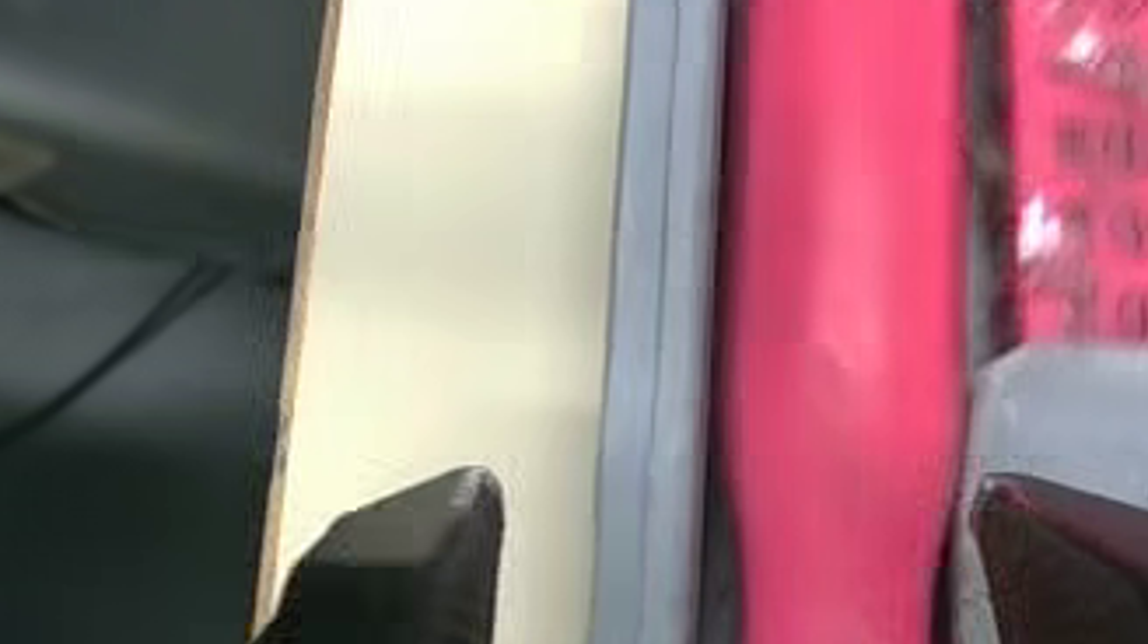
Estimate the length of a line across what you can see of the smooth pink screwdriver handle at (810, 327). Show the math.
Physical size ≈ 2.1 cm
Endpoints: (726, 327), (964, 327)
Apparent size = 964 − 726 = 238 px
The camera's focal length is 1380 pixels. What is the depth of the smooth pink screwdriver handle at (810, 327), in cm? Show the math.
Distance from the camera = focal length × physical size / apparent size = 1380 × 2.1 / 238 = 12.2 cm
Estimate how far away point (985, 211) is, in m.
0.132
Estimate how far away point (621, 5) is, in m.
0.147
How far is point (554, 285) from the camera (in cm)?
14.1
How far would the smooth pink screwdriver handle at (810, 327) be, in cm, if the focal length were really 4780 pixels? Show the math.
Distance from the camera = focal length × physical size / apparent size = 4780 × 2.1 / 238 = 42.2 cm
